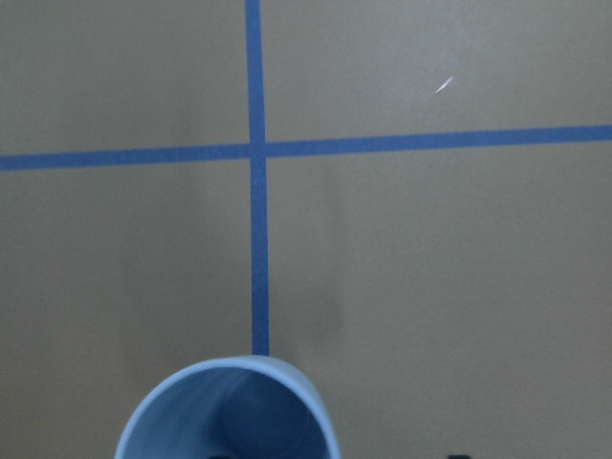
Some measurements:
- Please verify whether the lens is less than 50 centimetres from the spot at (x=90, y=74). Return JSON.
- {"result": true}
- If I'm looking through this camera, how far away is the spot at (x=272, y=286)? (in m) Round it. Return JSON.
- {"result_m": 0.27}
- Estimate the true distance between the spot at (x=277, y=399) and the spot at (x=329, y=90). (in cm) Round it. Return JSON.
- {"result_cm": 19}
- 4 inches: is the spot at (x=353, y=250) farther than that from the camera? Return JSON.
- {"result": true}
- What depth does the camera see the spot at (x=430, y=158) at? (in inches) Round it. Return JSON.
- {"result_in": 11}
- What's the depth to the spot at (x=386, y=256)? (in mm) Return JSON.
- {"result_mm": 266}
